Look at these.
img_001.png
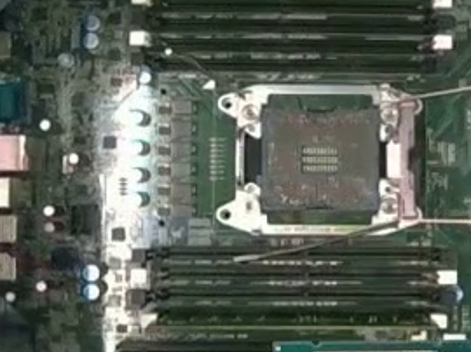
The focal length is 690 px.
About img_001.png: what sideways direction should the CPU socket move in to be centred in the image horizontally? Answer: Left.
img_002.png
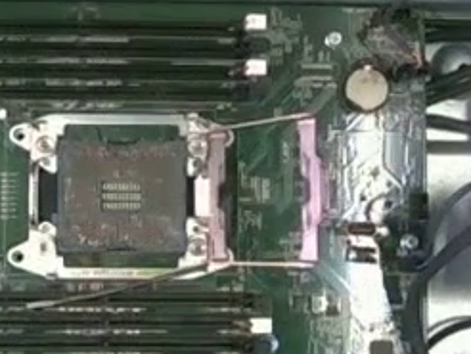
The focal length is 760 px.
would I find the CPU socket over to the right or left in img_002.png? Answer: Left.
